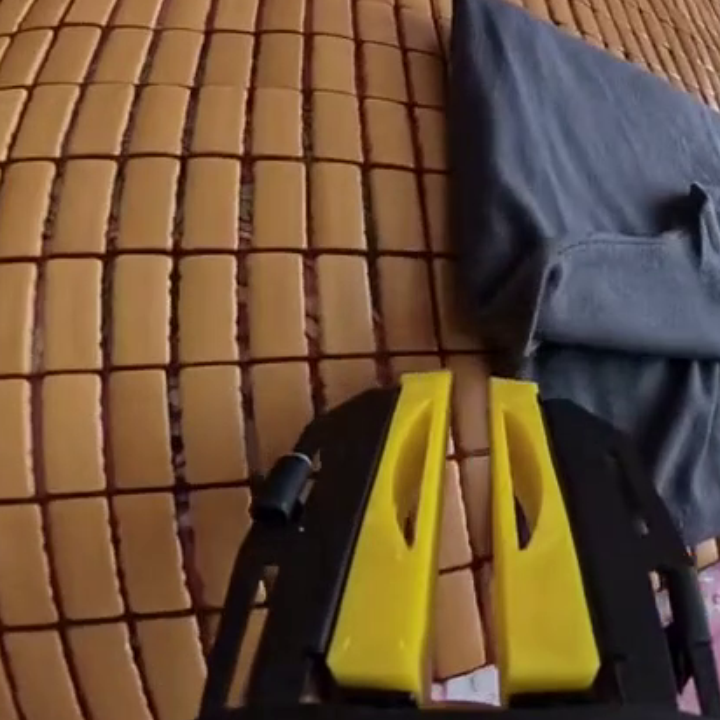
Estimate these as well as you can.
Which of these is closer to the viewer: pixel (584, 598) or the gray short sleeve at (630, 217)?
pixel (584, 598)
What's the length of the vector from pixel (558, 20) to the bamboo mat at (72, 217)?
roughly 31.8 cm
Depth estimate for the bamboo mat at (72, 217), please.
roughly 16.3 cm
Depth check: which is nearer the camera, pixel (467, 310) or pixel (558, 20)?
pixel (467, 310)
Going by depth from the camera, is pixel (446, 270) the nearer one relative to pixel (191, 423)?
no
